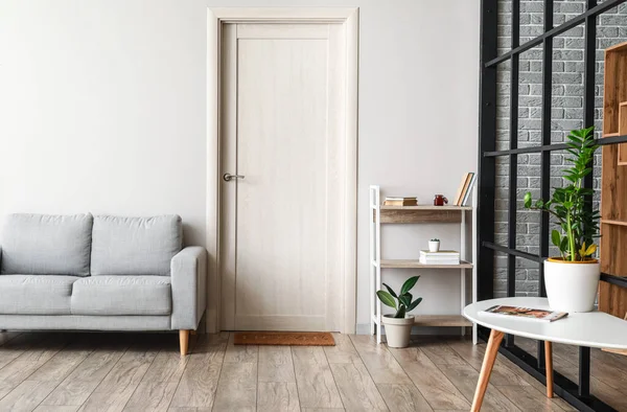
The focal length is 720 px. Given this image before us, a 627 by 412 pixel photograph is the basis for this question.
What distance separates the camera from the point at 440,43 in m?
4.61

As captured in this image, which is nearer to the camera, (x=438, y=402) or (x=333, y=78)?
(x=438, y=402)

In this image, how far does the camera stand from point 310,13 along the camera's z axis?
4.59 m

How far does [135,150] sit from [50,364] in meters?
1.46

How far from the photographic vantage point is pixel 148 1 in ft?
15.0

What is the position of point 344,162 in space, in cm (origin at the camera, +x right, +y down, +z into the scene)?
(20, -28, 467)

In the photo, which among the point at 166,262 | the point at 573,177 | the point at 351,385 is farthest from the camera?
the point at 166,262

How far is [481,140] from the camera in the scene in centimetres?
457

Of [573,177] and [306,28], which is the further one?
[306,28]

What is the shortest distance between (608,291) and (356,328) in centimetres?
160

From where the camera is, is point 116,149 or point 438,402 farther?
point 116,149

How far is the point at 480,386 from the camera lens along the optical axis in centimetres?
263

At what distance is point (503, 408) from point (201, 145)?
2.51 metres

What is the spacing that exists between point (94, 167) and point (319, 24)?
1.71 m

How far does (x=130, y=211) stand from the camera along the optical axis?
4621mm

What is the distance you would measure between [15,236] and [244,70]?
175 cm

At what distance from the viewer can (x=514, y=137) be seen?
3988 mm

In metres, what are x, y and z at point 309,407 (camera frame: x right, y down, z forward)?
(-0.02, 0.87, 3.11)

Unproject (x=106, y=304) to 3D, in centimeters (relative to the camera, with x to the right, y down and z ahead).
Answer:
(-114, 54, 396)

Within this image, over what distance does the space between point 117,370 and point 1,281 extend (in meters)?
0.89

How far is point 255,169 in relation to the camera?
15.4 feet

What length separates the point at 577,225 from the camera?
2896 millimetres

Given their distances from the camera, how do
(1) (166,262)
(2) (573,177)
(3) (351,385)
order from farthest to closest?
(1) (166,262) > (3) (351,385) > (2) (573,177)
